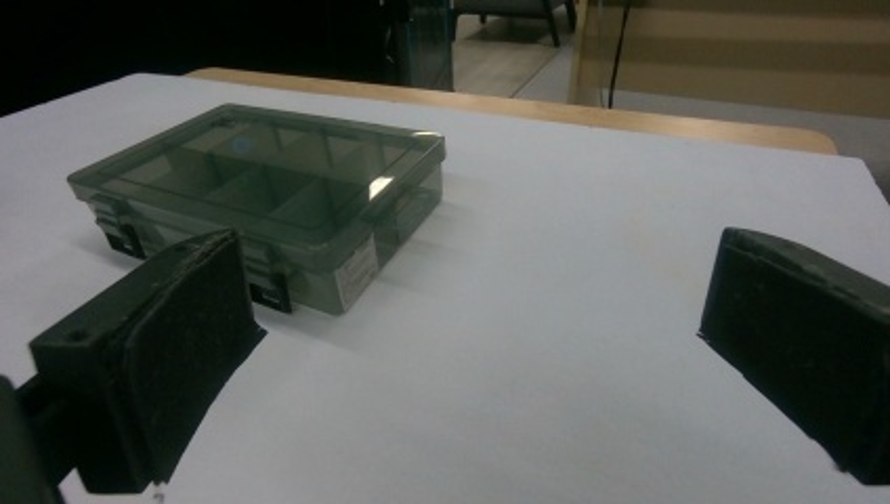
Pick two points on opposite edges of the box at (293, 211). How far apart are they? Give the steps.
True size ≈ 21.3 cm
Opposite edges: (67, 180), (416, 229)
Size in pixels = √((416 - 67)² + (229 - 180)²) = 352 px
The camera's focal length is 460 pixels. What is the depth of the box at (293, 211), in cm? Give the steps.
Depth = focal length × true size / size in pixels = 460 × 21.3 / 352 = 27.8 cm
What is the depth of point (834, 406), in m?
0.07
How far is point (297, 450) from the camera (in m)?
0.18
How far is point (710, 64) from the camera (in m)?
1.32
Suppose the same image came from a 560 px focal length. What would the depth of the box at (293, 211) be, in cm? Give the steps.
Depth = focal length × true size / size in pixels = 560 × 21.3 / 352 = 33.9 cm
